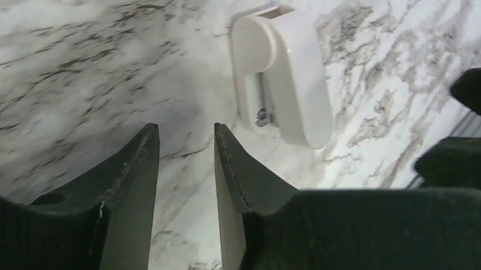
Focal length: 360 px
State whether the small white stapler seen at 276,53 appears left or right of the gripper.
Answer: Right
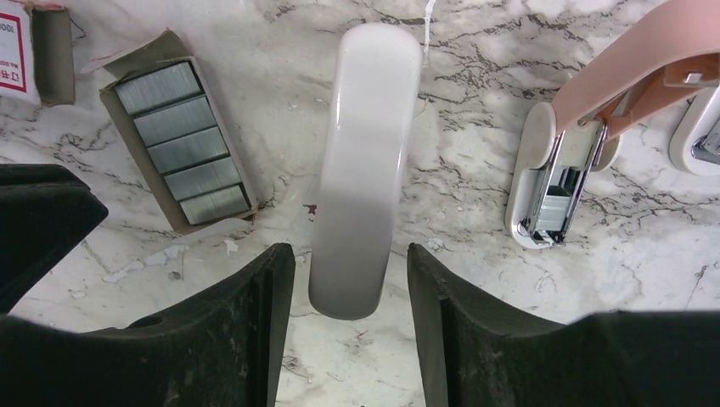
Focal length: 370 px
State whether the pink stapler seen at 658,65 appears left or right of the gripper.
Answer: Right
